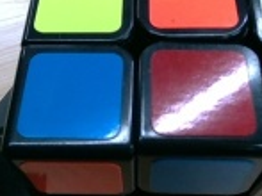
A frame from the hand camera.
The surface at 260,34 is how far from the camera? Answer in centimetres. 6.3 cm
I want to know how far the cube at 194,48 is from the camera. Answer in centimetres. 6.2 cm
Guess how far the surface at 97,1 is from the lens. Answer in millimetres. 65 mm
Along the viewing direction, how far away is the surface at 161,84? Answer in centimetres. 5.8 cm
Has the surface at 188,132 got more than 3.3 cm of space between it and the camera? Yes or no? Yes
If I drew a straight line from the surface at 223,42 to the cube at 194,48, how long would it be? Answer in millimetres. 6 mm
